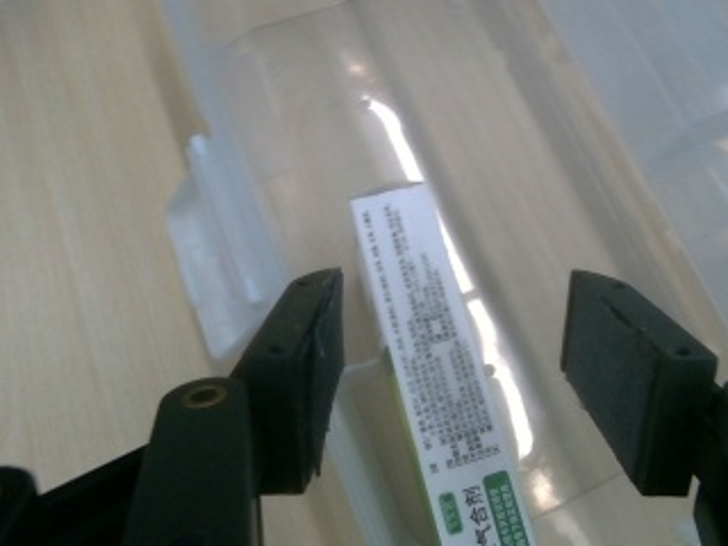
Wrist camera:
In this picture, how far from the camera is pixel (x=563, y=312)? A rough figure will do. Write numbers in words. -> Twenty-five centimetres.
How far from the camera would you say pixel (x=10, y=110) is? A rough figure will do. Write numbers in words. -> Twenty-nine centimetres.
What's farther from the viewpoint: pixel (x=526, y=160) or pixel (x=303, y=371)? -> Pixel (x=526, y=160).
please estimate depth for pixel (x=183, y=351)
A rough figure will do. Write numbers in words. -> Twenty-five centimetres.
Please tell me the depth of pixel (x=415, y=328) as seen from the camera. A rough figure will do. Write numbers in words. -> Fifteen centimetres.
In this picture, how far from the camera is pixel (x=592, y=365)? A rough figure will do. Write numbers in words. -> Nine centimetres.
